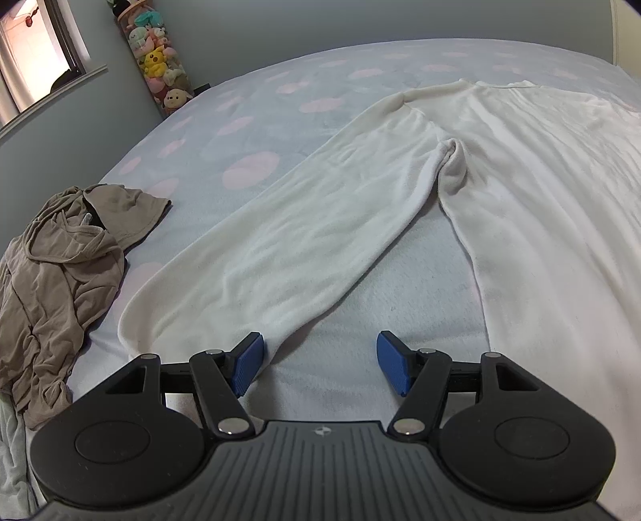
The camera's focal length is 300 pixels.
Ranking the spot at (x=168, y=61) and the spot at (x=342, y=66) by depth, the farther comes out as the spot at (x=168, y=61).
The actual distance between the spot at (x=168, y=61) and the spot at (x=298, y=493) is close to 212.9 cm.
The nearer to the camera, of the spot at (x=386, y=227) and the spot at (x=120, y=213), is the spot at (x=386, y=227).
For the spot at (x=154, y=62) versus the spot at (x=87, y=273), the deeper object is the spot at (x=154, y=62).
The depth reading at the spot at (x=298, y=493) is 4.1 cm.
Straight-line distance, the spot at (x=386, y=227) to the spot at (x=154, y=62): 199.7 cm.
